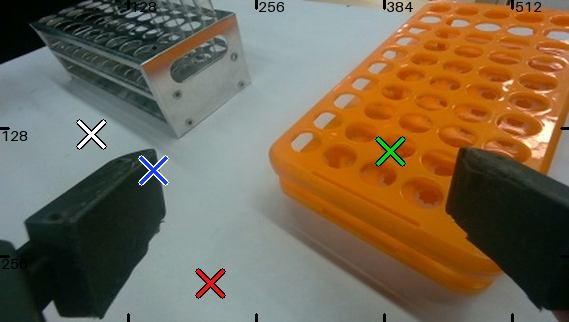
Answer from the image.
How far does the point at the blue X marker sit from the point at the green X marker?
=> Best guess: 12.1 cm.
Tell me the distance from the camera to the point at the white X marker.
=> Around 29.0 cm.
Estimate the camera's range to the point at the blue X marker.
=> It's 8.0 cm away.
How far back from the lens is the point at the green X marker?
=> Depth: 15.8 cm.
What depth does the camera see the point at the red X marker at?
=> 16.9 cm.
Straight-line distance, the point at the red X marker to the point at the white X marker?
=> That's roughly 21.5 cm.
